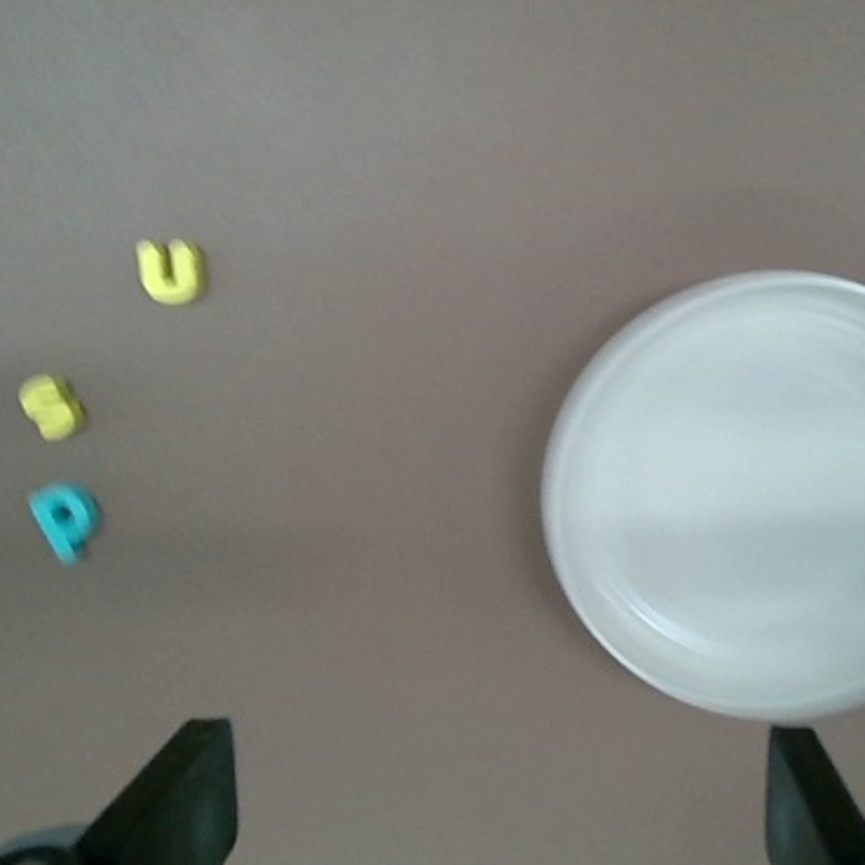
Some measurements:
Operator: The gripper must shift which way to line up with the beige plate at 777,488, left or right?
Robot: Right
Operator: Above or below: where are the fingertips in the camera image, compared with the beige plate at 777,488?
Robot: Below
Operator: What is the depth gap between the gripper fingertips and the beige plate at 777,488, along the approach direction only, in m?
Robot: 0.246 meters
